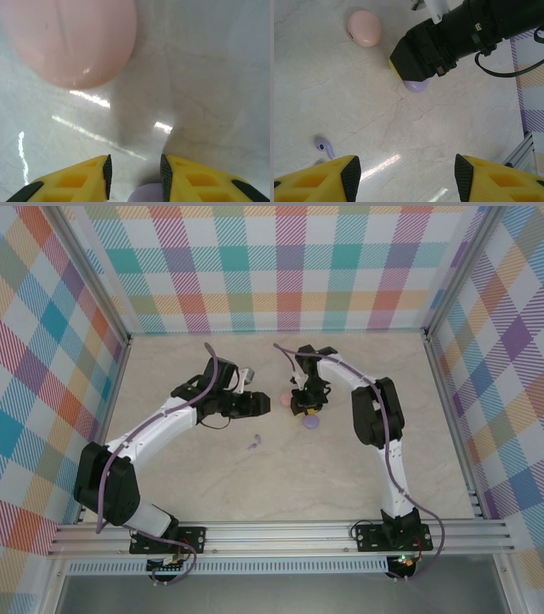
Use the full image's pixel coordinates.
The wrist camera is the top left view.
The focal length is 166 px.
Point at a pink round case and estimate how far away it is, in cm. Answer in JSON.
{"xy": [70, 38], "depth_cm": 5.2}
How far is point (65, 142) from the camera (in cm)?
10.9
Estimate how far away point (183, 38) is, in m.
0.06
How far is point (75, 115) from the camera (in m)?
0.10
